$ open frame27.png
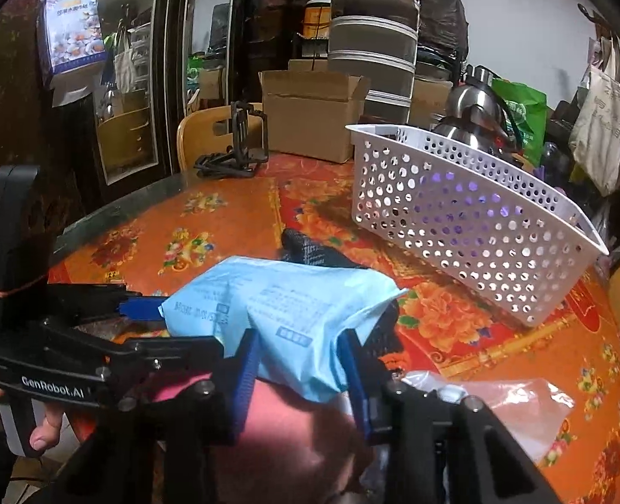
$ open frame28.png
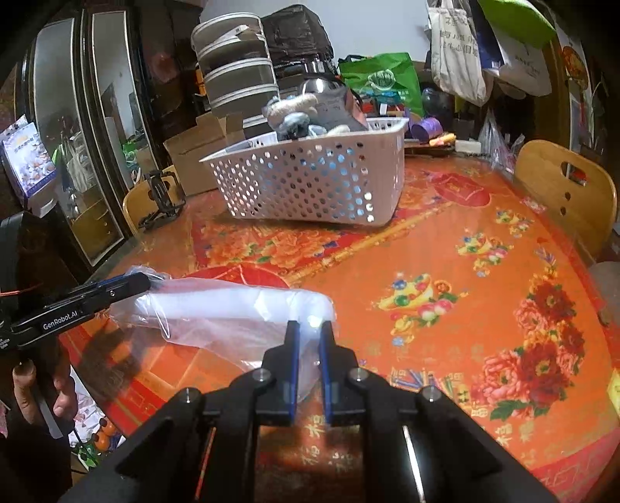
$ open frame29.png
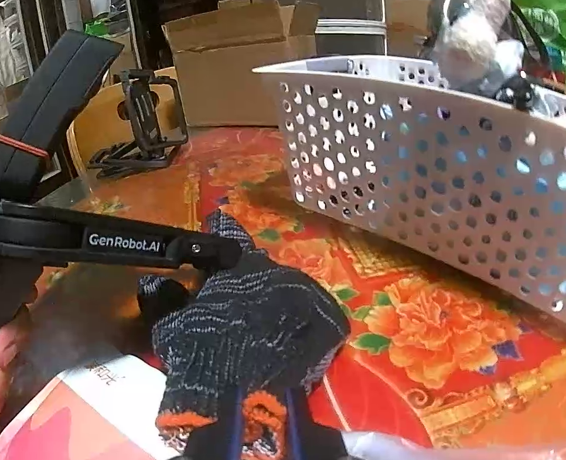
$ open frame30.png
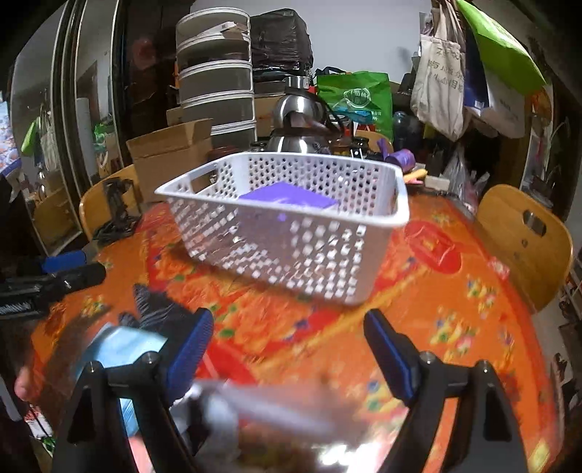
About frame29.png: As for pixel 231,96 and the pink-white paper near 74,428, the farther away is pixel 231,96.
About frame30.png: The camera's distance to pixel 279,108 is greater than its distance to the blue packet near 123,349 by 29.7 cm.
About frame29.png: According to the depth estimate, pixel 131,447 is 11.1 cm from the camera.
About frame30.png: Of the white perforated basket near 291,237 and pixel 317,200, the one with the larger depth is pixel 317,200.
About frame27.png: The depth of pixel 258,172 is 47.2 cm.
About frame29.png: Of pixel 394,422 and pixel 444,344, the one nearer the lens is pixel 394,422.
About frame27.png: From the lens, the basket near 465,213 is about 20.9 cm away.
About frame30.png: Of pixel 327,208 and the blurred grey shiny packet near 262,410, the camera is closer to the blurred grey shiny packet near 262,410.
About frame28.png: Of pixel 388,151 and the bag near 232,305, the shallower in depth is the bag near 232,305.
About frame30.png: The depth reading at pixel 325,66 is 101.4 cm.
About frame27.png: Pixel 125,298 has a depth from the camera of 15.6 cm.
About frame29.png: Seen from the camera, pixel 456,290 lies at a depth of 21.7 cm.
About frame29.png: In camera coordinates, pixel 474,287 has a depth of 21.8 cm.
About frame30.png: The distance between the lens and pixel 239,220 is 21.8 cm.
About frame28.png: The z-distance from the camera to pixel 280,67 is 84.8 cm.
